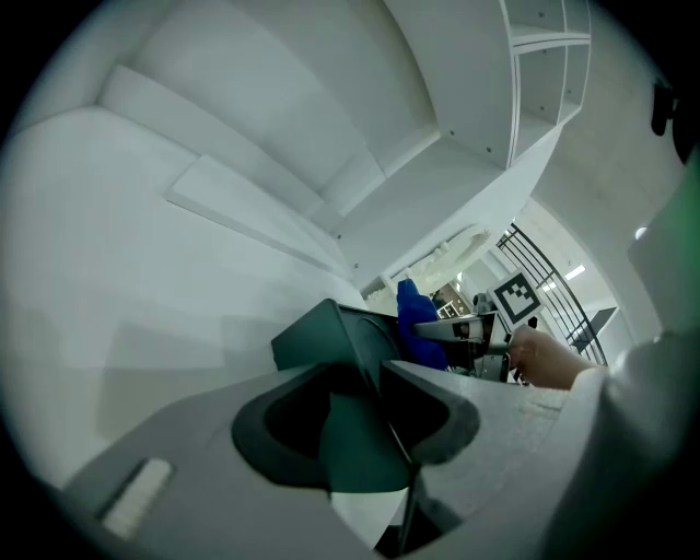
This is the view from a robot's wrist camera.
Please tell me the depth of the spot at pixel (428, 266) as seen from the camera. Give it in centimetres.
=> Around 105.1 centimetres
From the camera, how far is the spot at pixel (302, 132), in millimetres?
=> Around 290 millimetres
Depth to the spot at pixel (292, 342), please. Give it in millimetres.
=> Around 128 millimetres
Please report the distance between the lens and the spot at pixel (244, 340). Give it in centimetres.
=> Around 12.5 centimetres
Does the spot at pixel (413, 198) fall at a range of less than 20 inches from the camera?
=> Yes
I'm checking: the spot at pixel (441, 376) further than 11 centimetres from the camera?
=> No
